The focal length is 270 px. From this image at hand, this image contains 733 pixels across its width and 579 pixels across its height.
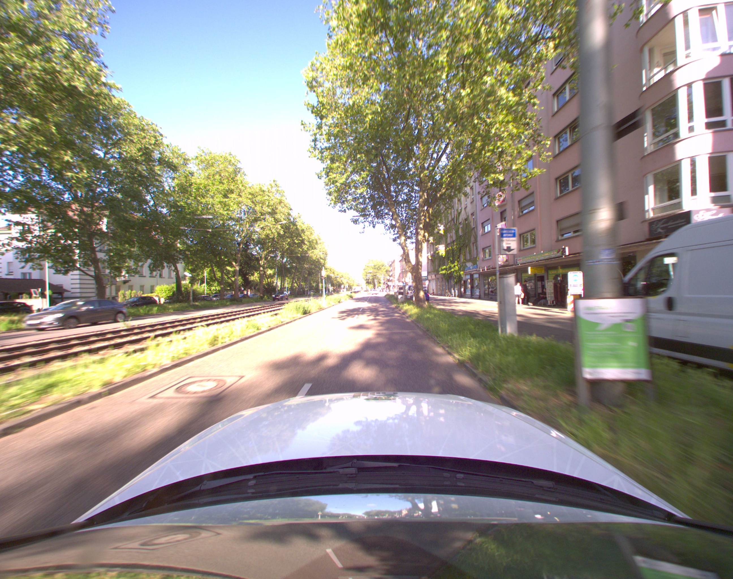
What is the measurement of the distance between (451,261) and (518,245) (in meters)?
36.7

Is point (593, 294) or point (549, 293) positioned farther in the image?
point (549, 293)

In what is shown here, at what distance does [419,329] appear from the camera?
34.2ft

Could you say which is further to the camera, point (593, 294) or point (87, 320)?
point (87, 320)

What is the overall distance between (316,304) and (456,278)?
26533mm

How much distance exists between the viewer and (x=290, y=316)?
44.0ft

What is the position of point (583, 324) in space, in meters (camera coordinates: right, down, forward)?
(2.38, 0.41, 3.09)

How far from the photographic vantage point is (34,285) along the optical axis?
3392 centimetres

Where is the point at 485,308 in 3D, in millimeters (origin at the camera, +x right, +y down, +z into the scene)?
(8276, 1513, 19922)

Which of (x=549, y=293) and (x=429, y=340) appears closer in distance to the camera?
(x=429, y=340)

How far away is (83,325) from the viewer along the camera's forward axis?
14746 mm

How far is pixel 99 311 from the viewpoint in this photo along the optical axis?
15.7m

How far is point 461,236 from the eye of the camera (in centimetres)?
3818

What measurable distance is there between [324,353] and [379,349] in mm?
1409

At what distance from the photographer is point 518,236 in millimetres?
7475

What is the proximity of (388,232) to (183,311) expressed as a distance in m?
21.4

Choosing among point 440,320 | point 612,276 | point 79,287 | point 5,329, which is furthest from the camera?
point 79,287

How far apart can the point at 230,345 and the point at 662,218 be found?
16.6m

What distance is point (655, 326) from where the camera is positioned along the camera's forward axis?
4628mm

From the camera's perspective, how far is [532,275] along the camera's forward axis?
72.0 feet

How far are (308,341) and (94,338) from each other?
9219mm

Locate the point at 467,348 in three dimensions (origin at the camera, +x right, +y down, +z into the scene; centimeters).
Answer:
(196, 122, 562)

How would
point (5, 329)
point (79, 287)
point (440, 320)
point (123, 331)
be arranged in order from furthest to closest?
point (79, 287)
point (5, 329)
point (123, 331)
point (440, 320)
